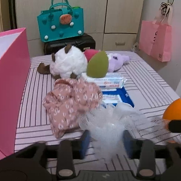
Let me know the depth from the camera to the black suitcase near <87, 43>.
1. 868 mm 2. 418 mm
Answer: 1. 868 mm
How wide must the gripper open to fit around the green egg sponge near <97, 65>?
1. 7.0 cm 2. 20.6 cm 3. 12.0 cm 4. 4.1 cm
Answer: 4. 4.1 cm
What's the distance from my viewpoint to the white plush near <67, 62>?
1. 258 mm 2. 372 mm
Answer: 1. 258 mm
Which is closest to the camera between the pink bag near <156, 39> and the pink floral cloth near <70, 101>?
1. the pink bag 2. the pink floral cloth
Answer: 2. the pink floral cloth
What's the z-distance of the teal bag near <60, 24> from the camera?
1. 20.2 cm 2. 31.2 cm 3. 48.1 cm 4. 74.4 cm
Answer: 4. 74.4 cm
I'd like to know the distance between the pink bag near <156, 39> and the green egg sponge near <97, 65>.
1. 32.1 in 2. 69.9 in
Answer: 1. 32.1 in
